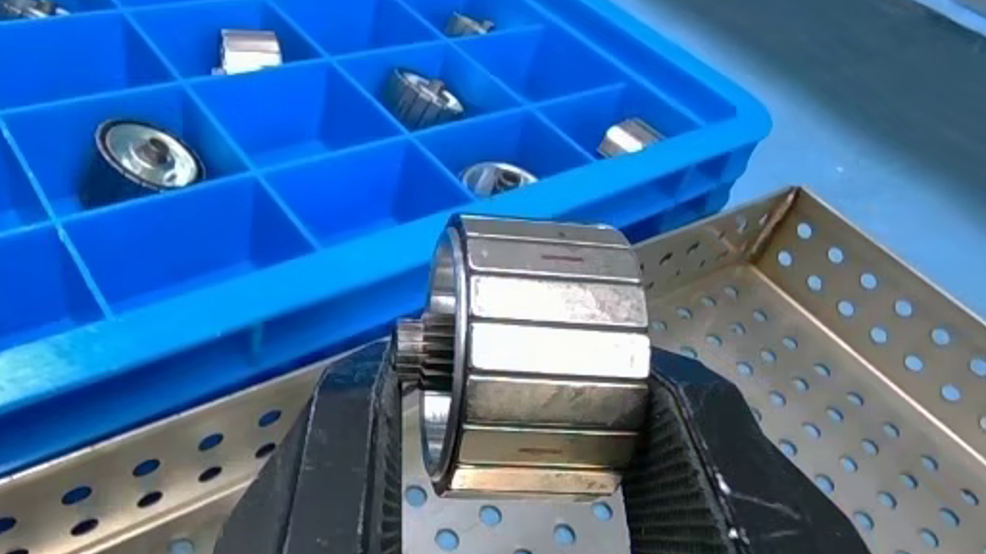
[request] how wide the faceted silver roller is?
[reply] About 1.2 inches
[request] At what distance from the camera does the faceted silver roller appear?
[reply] About 3.4 inches
